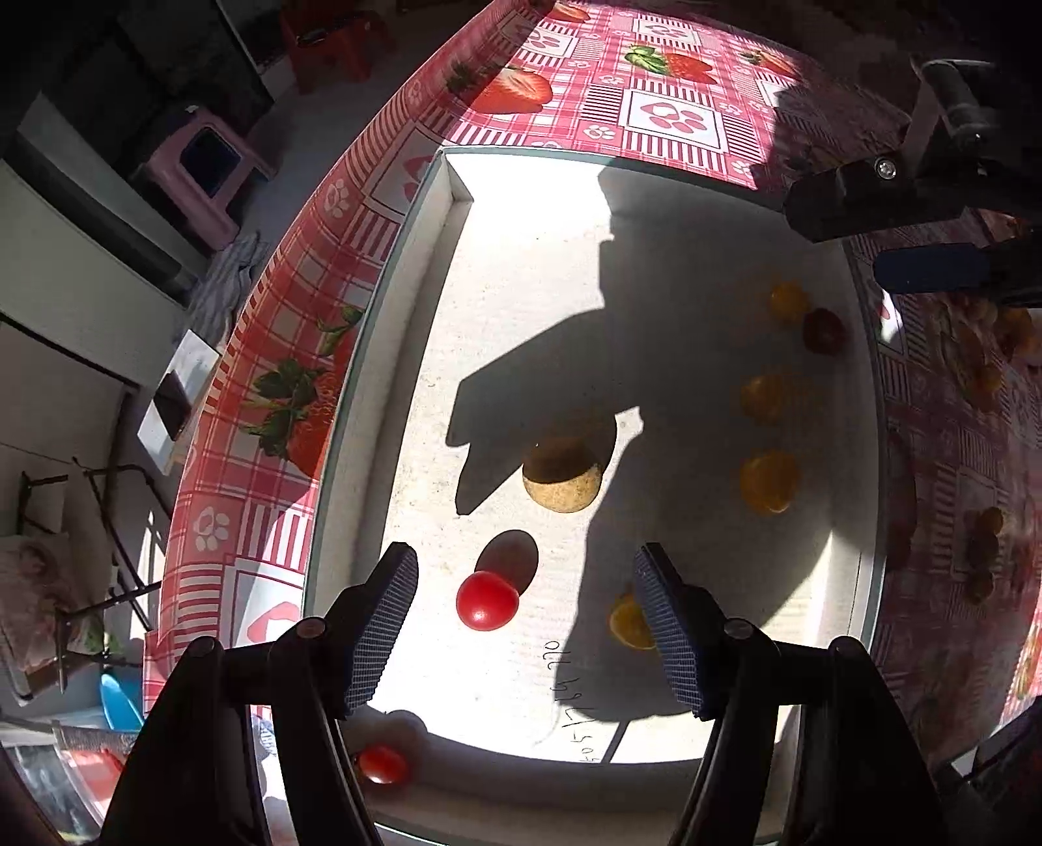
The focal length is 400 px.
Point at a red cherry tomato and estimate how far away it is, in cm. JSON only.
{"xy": [486, 600], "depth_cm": 12.5}
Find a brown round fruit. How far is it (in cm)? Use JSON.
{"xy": [822, 330], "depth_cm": 14.4}
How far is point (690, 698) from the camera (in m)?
0.066
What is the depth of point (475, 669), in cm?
13.5
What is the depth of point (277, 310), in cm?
13.3
